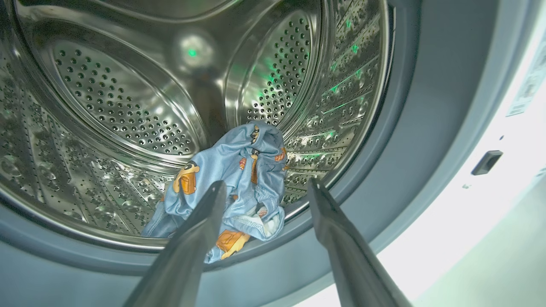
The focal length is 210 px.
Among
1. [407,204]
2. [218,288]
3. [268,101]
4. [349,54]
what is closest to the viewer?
[407,204]

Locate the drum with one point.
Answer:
(107, 107)

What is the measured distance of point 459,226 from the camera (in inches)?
5.81

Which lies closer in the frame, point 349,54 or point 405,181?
point 405,181

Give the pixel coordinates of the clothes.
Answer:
(243, 170)

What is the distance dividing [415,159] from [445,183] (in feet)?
0.085

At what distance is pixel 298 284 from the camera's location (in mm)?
183

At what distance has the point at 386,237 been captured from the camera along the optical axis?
0.154 metres

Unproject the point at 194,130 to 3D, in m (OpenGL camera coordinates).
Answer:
(-0.166, 0.037, -0.455)

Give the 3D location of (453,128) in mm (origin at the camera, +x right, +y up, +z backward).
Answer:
(105, 11, -116)

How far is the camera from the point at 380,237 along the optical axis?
159 millimetres

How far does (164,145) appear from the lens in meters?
0.459

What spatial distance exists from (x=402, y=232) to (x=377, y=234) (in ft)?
0.067

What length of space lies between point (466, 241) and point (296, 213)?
0.152 m

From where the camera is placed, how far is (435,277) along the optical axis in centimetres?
18.7

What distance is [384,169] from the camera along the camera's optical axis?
0.568 ft

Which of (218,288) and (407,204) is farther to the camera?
(218,288)

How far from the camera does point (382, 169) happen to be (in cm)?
17.6

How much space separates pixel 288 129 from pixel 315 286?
359mm
